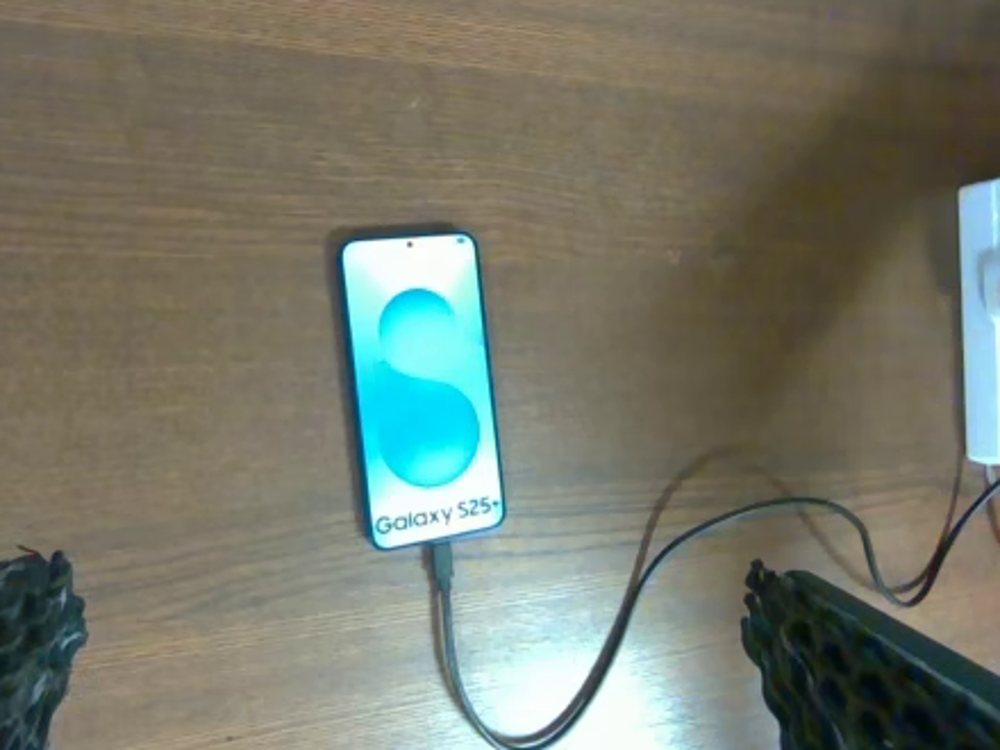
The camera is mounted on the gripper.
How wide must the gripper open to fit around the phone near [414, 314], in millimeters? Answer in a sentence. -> For the phone near [414, 314], the width is 74 millimeters.
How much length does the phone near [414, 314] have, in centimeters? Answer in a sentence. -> At full length, the phone near [414, 314] measures close to 15.7 centimeters.
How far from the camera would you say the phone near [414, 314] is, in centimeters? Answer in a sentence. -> The depth of the phone near [414, 314] is 38.1 centimeters.
